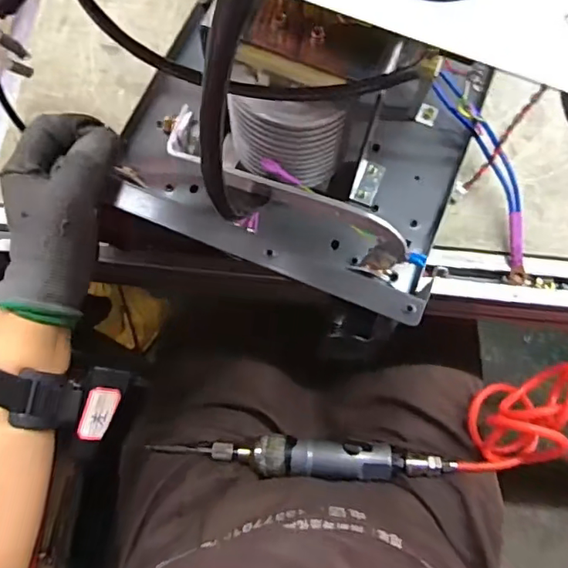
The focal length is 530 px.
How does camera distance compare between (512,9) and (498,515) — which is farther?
(498,515)

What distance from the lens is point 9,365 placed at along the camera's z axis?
0.330 metres

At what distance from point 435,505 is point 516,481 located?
0.763 metres

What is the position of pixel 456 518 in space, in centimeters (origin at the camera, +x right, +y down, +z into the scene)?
(16.3, 22.1, 49.7)

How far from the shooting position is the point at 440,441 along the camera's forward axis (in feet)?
1.729

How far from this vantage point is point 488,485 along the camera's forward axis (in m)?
0.517

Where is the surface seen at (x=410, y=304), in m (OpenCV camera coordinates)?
(0.081, 0.013, 0.337)

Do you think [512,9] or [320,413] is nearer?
[512,9]

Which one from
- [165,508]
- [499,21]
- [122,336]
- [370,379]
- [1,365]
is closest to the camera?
[499,21]

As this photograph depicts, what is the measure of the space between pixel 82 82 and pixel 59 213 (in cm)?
21.9

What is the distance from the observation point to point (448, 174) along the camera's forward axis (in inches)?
17.86

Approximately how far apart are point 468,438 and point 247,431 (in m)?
0.227

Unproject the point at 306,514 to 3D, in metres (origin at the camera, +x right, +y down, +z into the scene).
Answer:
(0.018, 0.183, 0.420)

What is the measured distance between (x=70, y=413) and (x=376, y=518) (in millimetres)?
248

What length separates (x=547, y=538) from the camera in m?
1.015

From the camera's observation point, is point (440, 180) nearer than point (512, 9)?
No

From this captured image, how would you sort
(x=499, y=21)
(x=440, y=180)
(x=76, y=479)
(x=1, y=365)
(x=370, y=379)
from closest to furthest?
(x=499, y=21) → (x=1, y=365) → (x=440, y=180) → (x=370, y=379) → (x=76, y=479)

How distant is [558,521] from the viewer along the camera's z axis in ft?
3.418

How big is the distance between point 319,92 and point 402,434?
36.4 cm

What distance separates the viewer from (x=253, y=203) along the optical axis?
1.123 ft

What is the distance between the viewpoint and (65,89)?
48.1cm

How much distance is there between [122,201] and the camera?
0.362m

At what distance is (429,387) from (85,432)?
332 millimetres
